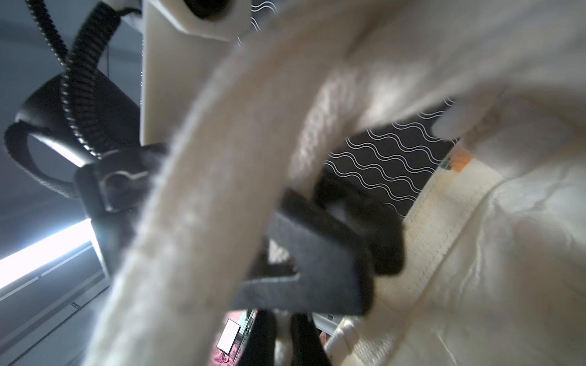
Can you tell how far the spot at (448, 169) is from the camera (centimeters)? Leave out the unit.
14.9
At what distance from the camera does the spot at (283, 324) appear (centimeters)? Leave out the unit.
7.1
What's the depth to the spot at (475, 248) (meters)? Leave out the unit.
0.147
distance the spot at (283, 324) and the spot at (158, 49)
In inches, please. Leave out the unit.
4.3
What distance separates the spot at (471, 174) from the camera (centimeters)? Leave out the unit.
14.1
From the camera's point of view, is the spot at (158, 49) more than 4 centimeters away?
Yes.
